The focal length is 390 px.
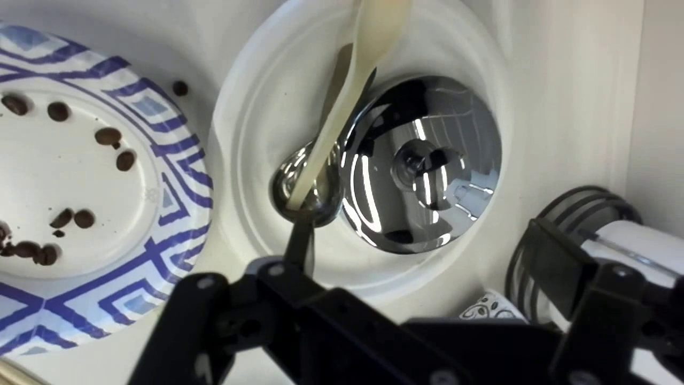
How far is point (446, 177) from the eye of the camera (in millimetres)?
270

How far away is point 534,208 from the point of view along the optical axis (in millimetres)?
358

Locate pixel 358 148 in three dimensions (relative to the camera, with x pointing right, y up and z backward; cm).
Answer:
(0.8, 2.8, -24.0)

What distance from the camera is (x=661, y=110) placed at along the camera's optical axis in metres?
0.36

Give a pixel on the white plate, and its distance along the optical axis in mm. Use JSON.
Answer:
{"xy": [278, 96], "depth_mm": 225}

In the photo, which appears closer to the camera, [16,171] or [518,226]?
[16,171]

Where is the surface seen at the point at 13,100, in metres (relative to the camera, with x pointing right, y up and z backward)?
(-0.150, 0.042, -0.178)

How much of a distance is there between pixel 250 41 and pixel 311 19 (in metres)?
0.04

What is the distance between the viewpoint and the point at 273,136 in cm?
23.3

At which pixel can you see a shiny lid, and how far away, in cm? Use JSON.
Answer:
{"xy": [427, 166], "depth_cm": 26.3}

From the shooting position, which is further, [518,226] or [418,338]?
[518,226]

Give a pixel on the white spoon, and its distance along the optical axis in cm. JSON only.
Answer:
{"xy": [342, 109], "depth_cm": 22.9}

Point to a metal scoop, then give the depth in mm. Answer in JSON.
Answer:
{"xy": [327, 194], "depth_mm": 235}

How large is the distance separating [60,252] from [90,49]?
111 mm

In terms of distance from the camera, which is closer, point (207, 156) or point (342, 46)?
point (207, 156)

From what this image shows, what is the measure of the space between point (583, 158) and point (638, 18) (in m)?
0.13

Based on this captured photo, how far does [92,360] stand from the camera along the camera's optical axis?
0.776ft

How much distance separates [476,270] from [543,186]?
0.320 feet

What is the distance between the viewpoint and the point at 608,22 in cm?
32.9

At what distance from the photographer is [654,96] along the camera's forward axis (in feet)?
1.19

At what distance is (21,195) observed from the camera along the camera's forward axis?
0.19 meters
